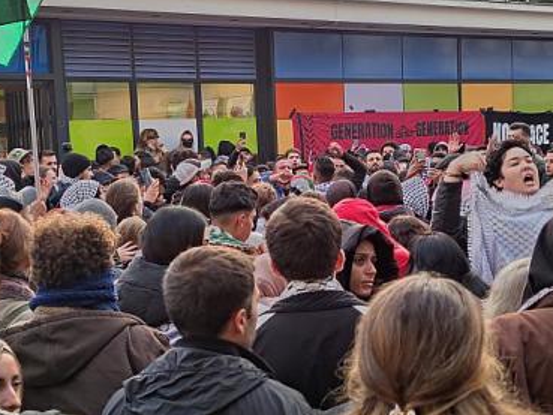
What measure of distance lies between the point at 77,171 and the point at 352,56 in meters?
12.2

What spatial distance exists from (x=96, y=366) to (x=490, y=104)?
23.6m

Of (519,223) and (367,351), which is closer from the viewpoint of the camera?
(367,351)

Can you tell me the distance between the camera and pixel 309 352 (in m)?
3.66

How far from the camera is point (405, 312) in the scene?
2030 mm

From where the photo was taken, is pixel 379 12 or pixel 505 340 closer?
pixel 505 340

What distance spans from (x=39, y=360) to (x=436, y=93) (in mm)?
22338

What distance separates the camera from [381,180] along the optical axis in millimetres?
7283

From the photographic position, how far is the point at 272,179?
1219 cm

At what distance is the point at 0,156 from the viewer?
58.6 ft

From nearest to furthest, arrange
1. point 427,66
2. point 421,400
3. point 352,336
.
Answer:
1. point 421,400
2. point 352,336
3. point 427,66

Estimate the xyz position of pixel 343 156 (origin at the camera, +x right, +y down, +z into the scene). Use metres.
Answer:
(0.71, -0.53, 11.30)

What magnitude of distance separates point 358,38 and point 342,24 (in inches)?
48.8

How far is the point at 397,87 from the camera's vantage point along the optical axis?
24.5 metres

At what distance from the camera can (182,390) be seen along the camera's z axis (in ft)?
9.92

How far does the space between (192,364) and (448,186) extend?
4060 mm

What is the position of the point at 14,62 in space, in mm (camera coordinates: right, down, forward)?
(-4532, -2512, 18900)

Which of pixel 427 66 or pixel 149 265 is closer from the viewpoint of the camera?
pixel 149 265

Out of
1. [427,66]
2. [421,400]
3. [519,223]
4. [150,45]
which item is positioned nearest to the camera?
[421,400]

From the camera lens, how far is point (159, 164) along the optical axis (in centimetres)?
1450

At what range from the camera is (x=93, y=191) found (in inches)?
381

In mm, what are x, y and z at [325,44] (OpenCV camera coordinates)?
(1086, -3556, 23538)

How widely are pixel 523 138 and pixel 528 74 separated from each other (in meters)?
20.2
